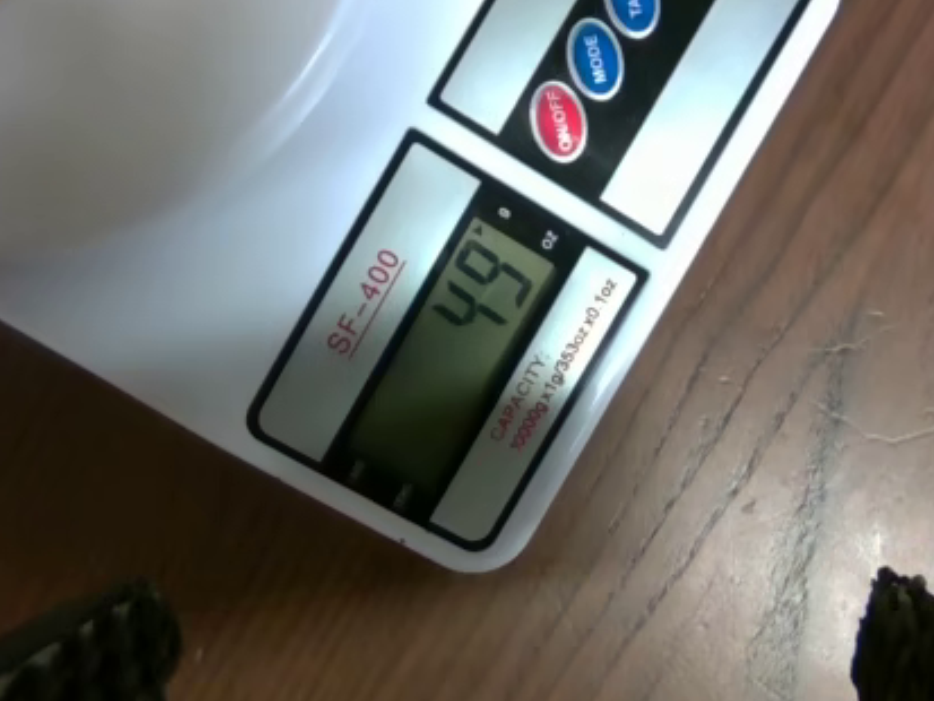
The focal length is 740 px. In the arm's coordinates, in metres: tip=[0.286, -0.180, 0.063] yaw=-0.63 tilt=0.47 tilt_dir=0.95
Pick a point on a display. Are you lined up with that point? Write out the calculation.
Display: pixel (430, 403)
Where the gripper would land: (519, 534)
Offset right in the image ≈ -0.018 m
Offset up in the image ≈ 0.028 m
Image right, in the arm's axes = (cos(yaw), sin(yaw)) = (cos(-0.63), sin(-0.63)) = (0.808, -0.589)
Image up, in the arm's axes = (-sin(yaw), cos(yaw)) = (0.589, 0.808)
Move = offset right * image right + offset up * image up = -0.018 * (0.808, -0.589) + 0.028 * (0.589, 0.808) = (0.002, 0.033) m
Goal = tip + move = (0.286, -0.180) + (0.002, 0.033) = (0.288, -0.147) m
Length of the move = sqrt(0.002^2 + 0.033^2) = 0.033 m
Lined up (within 0.02 m)? 0.033 >= 0.02, so no
